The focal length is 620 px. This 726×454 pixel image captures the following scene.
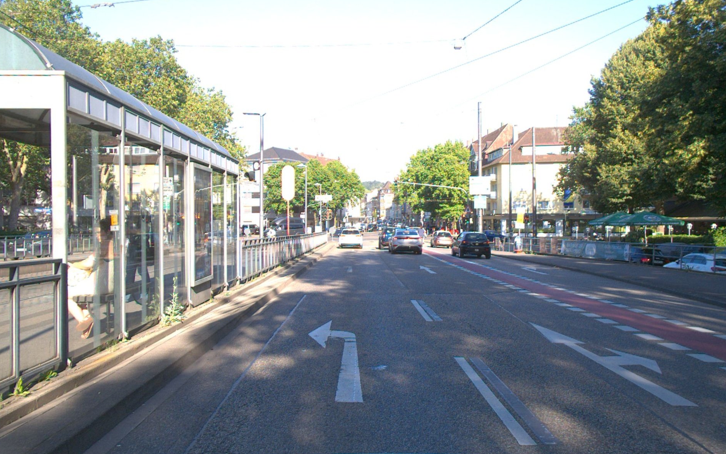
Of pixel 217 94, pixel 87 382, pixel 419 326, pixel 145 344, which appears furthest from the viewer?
pixel 217 94

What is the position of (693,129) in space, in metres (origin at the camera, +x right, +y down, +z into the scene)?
(15.79, -4.44, 29.46)

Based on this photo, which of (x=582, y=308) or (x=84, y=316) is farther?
(x=582, y=308)

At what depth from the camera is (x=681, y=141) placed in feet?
100

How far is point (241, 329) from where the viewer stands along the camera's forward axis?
944cm

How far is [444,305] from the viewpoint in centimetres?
1260

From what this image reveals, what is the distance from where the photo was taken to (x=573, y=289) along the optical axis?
16567mm

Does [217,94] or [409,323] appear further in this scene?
[217,94]

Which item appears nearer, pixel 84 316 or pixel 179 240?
pixel 84 316

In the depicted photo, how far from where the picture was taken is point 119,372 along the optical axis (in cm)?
595

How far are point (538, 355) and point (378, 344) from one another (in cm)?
207

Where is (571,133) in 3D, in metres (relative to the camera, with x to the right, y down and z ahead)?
(26.38, -11.26, 77.93)

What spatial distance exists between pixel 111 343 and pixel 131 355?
13.4 inches

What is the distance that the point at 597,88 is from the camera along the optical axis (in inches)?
2225

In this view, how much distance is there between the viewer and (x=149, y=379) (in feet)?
18.7

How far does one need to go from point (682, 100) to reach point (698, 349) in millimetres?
26600

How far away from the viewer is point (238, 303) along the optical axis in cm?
1146

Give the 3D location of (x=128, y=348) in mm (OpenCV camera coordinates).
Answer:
(-2535, 1248, 6725)

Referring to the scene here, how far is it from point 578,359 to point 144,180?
5.65 m

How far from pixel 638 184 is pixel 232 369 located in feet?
97.5

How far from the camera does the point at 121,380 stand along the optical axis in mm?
5626

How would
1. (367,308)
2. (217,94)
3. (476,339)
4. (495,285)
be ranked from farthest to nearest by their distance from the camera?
1. (217,94)
2. (495,285)
3. (367,308)
4. (476,339)

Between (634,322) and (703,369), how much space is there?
12.0 ft
